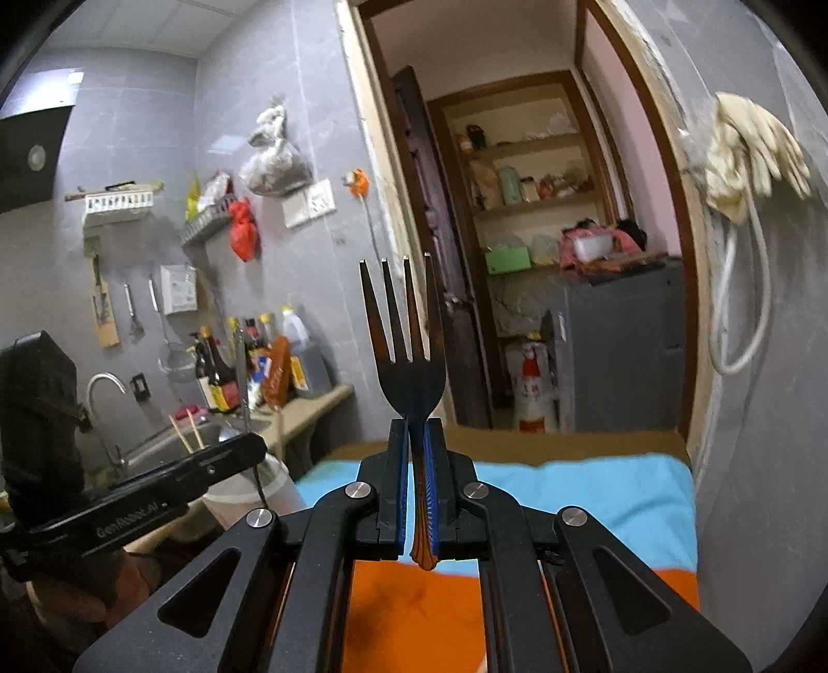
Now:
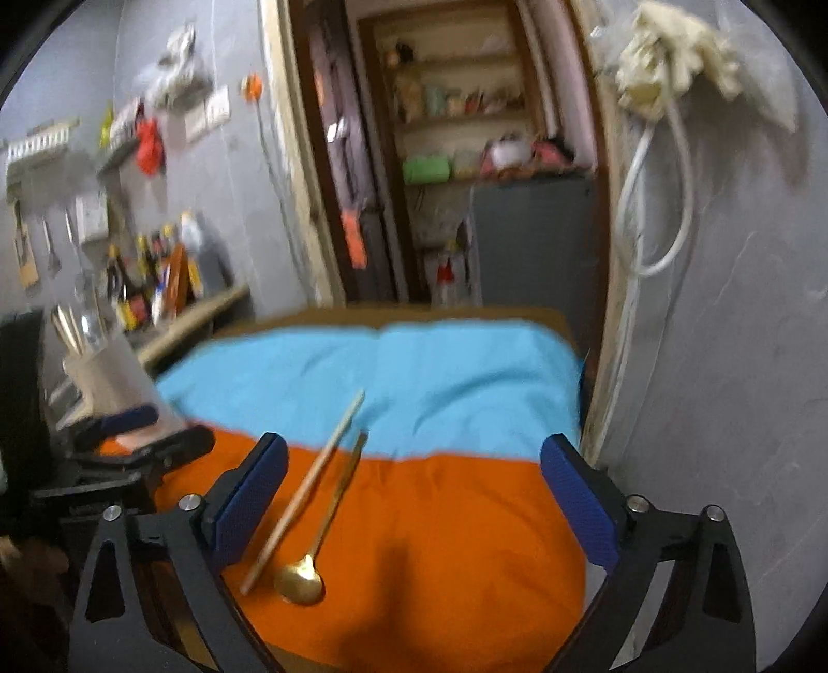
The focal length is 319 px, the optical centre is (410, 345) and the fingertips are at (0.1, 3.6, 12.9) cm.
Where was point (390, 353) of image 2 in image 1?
[557, 487]
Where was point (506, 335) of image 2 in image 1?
[648, 467]
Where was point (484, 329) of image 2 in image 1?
[628, 463]
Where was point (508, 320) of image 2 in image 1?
[646, 454]
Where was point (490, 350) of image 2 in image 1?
[638, 482]
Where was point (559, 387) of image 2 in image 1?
[687, 507]
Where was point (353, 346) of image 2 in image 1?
[517, 480]
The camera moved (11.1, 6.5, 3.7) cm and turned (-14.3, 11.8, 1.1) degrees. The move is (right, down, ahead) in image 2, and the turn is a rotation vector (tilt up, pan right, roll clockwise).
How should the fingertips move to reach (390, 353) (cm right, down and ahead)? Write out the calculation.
In image 1: (557, 487)
Lens distortion: too large to triangulate
Estimated depth ≈ 31.4 cm
Right of the camera = (x − centre x) × depth ÷ focal length = (390 − 410) × 31.4 ÷ 319 = -2.0 cm
Down from the camera = (y − centre y) × depth ÷ focal length = (353 − 345) × 31.4 ÷ 319 = 0.8 cm
From the fingertips = (right, down, depth) − fingertips = (-2.0, 0.8, 31.4) − (0.1, 3.6, 12.9) = (-2.1, -2.8, 18.5) cm
Between the fingers? no
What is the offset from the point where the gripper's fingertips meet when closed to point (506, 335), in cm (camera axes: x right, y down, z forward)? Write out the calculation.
In image 1: (648, 467)
Lens distortion: too large to triangulate
Estimated depth ≈ 29.5 cm
Right of the camera ≈ 9.2 cm
Down from the camera ≈ -1.0 cm
From the fingertips = (right, down, depth) − fingertips = (9.2, -1.0, 29.5) − (0.1, 3.6, 12.9) = (9.1, -4.6, 16.6) cm
Between the fingers? no
